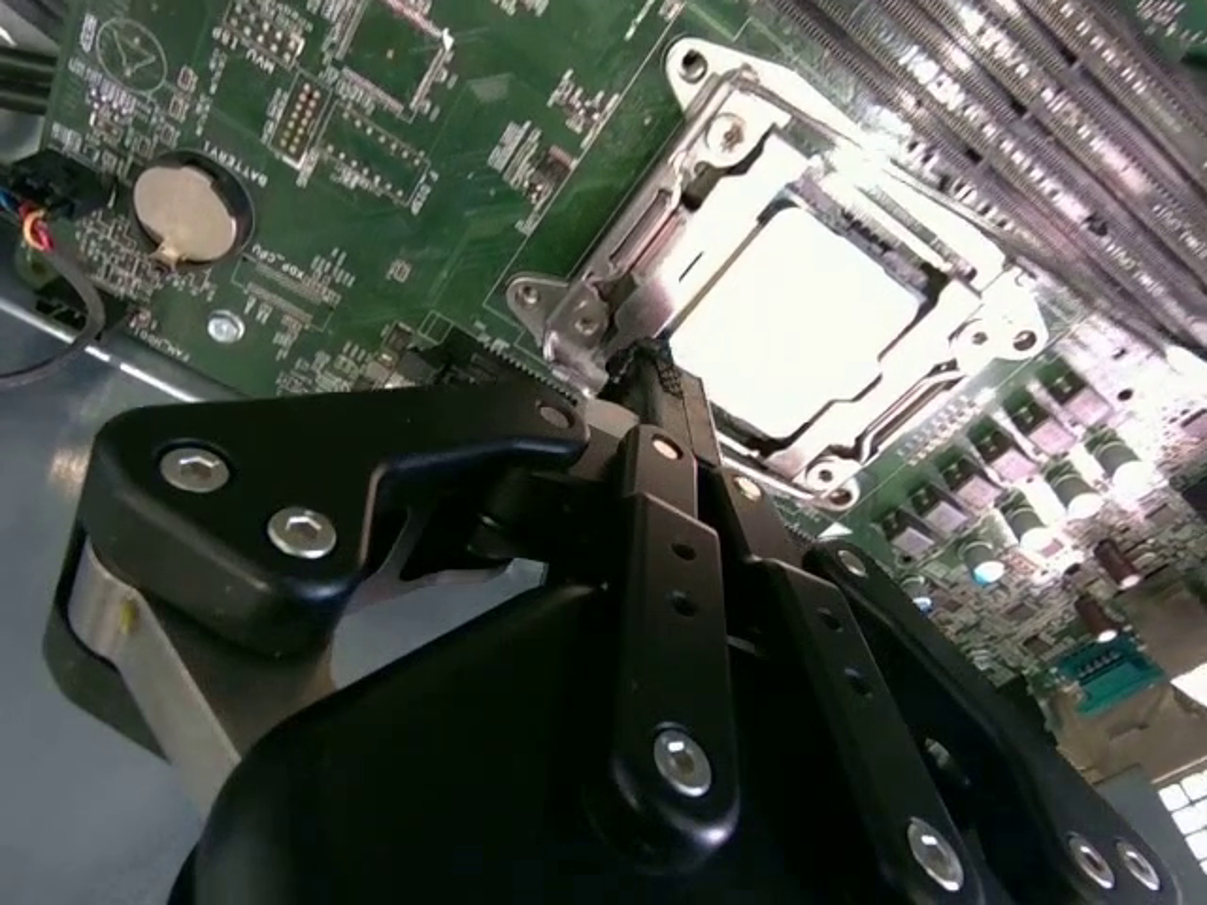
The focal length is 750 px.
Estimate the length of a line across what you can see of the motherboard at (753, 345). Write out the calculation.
Actual size: about 23.6 cm
Edge pixels: (149, 345), (1192, 345)
Size in the image = 1192 - 149 = 1043 px
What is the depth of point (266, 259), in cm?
16.0
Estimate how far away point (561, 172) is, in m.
0.147
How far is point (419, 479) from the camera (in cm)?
9.5
